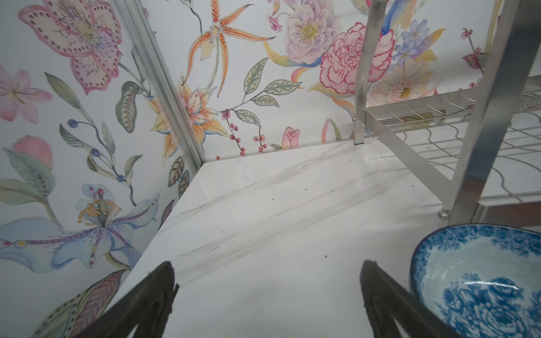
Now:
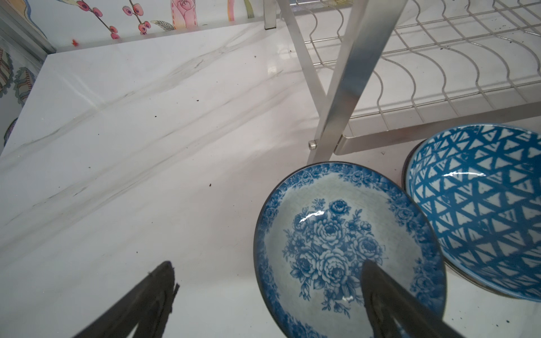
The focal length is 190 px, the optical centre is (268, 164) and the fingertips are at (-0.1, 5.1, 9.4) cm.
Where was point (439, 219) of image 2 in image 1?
out of view
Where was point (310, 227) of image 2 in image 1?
[470, 310]
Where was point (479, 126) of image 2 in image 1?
out of view
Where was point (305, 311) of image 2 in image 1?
out of view
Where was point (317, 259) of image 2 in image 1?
out of view
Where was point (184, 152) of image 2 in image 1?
[299, 226]
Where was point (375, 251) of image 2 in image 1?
out of view
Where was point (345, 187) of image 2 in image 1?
[504, 258]
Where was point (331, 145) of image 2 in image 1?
[466, 216]
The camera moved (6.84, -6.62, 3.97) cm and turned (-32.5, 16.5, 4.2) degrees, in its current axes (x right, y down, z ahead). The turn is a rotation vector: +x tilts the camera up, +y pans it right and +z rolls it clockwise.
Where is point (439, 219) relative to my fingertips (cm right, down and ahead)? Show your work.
Match in image 1: out of view, so can't triangulate
Depth by eye ≈ 17.8 cm
Right of the camera ≈ 16.1 cm
Down from the camera ≈ 4.9 cm
Offset = (right, down, depth) − fingertips = (16.1, 4.9, 17.8) − (-0.1, 5.1, 9.4) = (16.2, -0.2, 8.4) cm
Between the fingers? no
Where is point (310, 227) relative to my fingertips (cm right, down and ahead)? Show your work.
Match in image 1: (470, 310)
Lens distortion: small
Without the rotation = (470, 310) rotated by (32.5, -16.5, -4.2) degrees = (360, 160)
Disparity in y = 160 − 227 = -67 px
Pixels from centre = 160 − 164 = -4 px
Depth = (focal length × move down − pixels from centre × move ahead) ÷ disparity = (190 × (-6.62) − (-4) × 3.97) ÷ (-67) = (-1257.8 − (-15.88)) ÷ (-67) = -1241.92 ÷ (-67) = 18.5 cm
Right of the camera ≈ 4.2 cm
Down from the camera ≈ 5.8 cm
Offset = (right, down, depth) − fingertips = (4.2, 5.8, 18.5) − (-0.1, 5.1, 9.4) = (4.3, 0.7, 9.1) cm
Between the fingers? no
